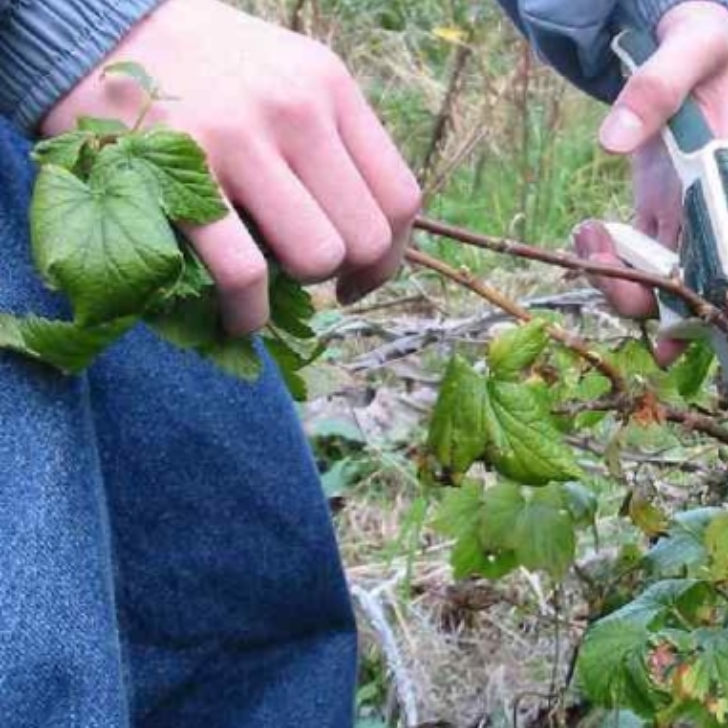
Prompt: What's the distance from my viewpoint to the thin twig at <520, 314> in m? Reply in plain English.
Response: Depth: 1.36 m.

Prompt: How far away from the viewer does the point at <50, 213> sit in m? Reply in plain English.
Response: The depth is 1.11 m.

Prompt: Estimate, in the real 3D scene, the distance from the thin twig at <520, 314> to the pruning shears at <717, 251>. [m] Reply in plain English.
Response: Around 0.09 m, point to point.

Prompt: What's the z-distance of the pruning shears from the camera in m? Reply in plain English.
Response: Roughly 1.34 m.

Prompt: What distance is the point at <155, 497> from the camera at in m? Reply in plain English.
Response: I'd estimate 1.46 m.

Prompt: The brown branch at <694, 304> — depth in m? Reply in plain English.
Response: 1.33 m or so.

